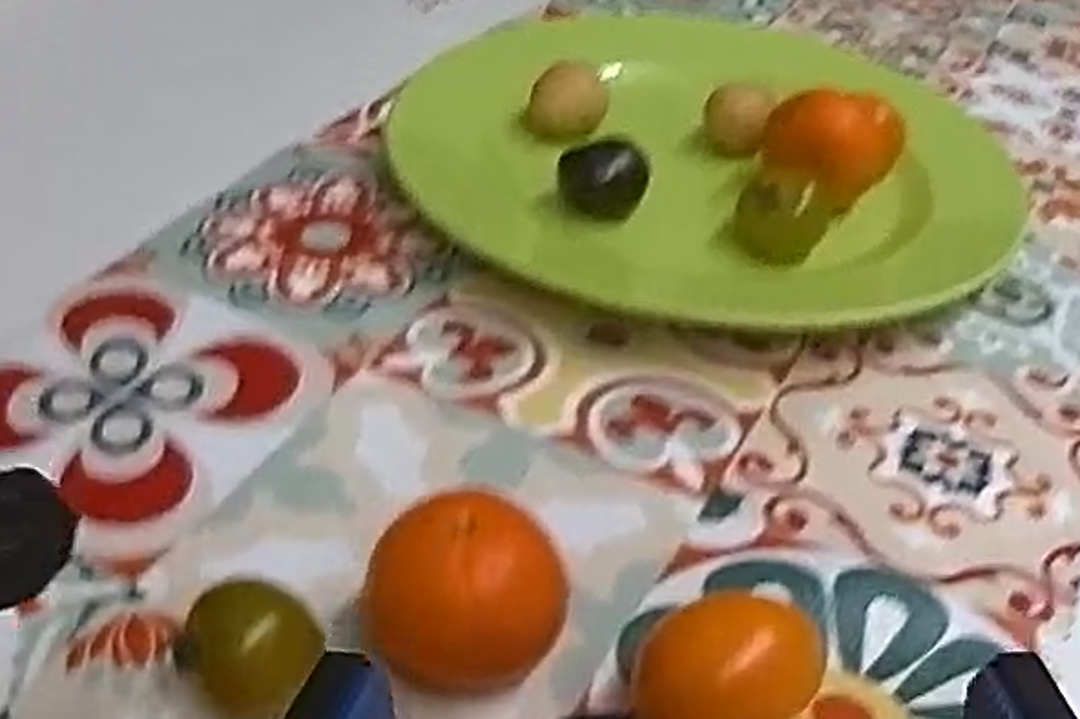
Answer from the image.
Suppose the orange at (464, 595) stays put and the green tomato at (252, 637) gets nudged toward it. Seen from the camera, does the green tomato at (252, 637) slide left or right? -> right
Suppose the orange at (464, 595) and the green tomato at (252, 637) switched positions. On which side of the green tomato at (252, 637) would the orange at (464, 595) then be, left or right? -> left
